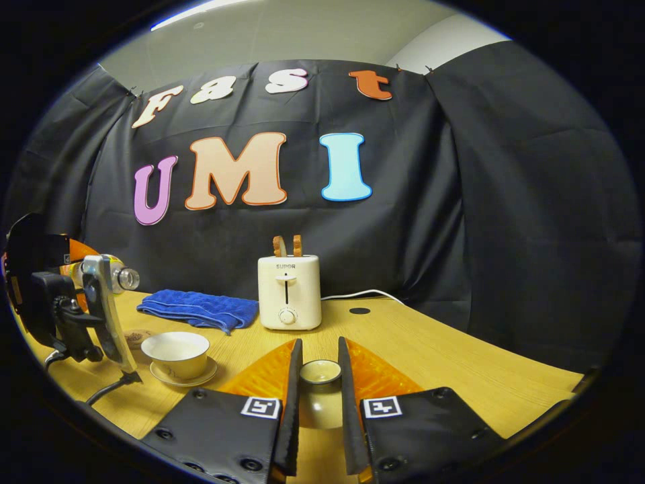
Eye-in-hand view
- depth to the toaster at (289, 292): 0.42 m.
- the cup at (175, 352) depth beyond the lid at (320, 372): 0.08 m.
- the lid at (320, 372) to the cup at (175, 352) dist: 0.21 m.
